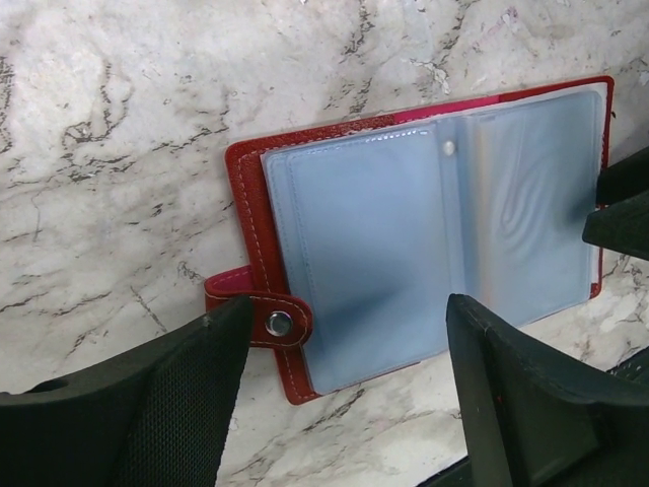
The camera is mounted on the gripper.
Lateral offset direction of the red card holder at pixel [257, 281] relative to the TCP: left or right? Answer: Hmm, left.
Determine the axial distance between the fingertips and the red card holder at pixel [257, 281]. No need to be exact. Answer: About 1 cm.
